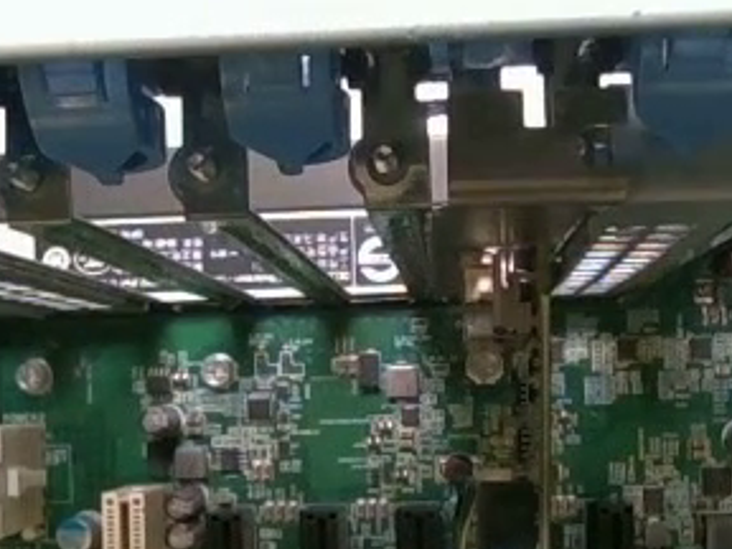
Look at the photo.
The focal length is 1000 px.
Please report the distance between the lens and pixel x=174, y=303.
21.5 cm.

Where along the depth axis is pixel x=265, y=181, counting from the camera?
11.5 cm.

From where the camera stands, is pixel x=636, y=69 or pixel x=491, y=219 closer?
Pixel x=636, y=69.

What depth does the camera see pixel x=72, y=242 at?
13.1 cm.

